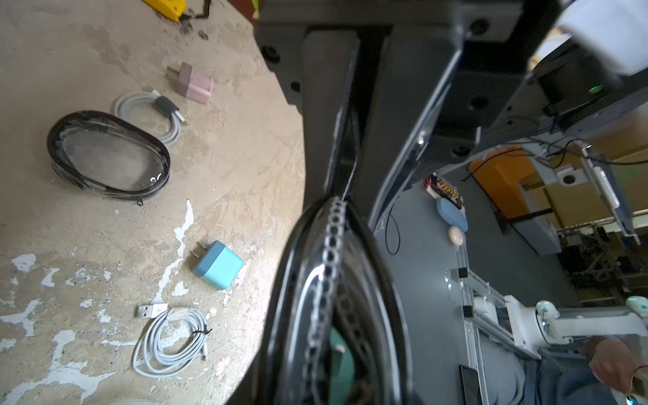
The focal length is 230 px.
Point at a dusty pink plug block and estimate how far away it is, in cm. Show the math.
Pixel: (194, 85)
Edge pixels: (188, 97), (199, 72)
Size in the image = sqrt((199 - 188)^2 + (97 - 72)^2) = 27 px
True size ≈ 4.1 cm
Distance from the camera = focal length * true size / size in the image = 230 * 4.1 / 27 = 34.9 cm
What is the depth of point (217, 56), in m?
0.423
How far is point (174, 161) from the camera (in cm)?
31.4
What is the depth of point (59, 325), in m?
0.205
